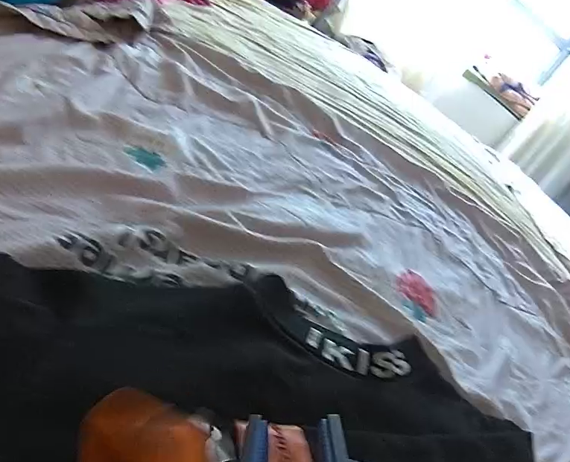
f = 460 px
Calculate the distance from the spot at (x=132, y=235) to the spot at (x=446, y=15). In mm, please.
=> 2895 millimeters
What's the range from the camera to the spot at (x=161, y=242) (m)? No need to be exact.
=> 0.30 meters
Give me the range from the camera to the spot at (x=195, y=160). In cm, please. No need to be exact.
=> 42 centimeters
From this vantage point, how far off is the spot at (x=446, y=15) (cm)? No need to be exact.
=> 257 centimeters
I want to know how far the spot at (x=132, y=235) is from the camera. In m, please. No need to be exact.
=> 0.29 meters
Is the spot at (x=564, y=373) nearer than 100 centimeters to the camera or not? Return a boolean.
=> true
